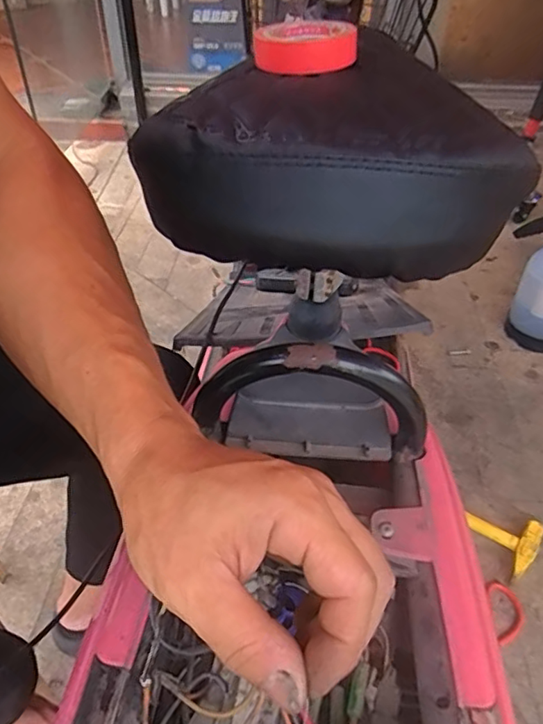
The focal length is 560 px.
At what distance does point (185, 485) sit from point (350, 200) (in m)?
0.140

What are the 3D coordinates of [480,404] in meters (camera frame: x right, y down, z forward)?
(0.426, 0.087, 1.145)

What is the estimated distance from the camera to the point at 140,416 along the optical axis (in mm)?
243

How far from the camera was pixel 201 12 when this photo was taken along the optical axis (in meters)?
1.809

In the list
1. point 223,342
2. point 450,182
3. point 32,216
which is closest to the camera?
point 450,182

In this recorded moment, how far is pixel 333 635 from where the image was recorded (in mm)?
198

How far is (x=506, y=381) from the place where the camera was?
120.4cm

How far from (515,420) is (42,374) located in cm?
103.8

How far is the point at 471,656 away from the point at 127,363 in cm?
21.1

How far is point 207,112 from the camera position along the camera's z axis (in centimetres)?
26.3

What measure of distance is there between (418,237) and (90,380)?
16.3 centimetres

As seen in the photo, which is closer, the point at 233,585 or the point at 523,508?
the point at 233,585

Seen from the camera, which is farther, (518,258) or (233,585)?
(518,258)

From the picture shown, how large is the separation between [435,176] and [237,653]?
0.680 feet

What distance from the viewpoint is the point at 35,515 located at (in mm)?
930

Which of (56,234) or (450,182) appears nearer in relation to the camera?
(450,182)

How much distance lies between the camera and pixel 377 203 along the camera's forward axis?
0.248 m

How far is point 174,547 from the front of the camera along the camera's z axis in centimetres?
20.9

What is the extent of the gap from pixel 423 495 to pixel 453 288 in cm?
120.6

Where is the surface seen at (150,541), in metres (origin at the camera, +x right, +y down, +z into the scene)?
(-0.046, 0.068, 0.214)

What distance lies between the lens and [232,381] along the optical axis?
0.348 meters

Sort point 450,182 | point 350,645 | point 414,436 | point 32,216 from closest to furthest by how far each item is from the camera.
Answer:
1. point 350,645
2. point 450,182
3. point 32,216
4. point 414,436

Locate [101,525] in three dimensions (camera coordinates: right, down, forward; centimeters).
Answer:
(-18.5, 17.7, 60.9)
